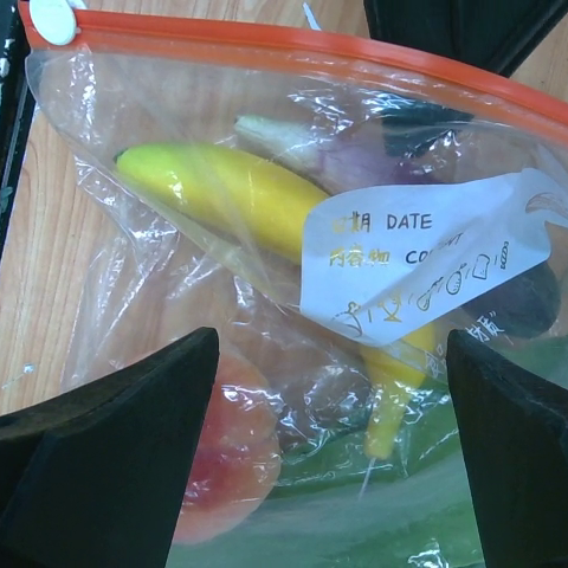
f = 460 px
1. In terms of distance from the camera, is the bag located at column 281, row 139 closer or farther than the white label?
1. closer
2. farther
2
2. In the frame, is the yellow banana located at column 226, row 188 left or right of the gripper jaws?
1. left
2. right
1
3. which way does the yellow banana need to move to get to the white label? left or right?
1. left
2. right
2
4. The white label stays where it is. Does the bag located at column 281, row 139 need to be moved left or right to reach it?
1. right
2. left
1
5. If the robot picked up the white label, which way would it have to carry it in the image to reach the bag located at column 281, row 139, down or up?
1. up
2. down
1
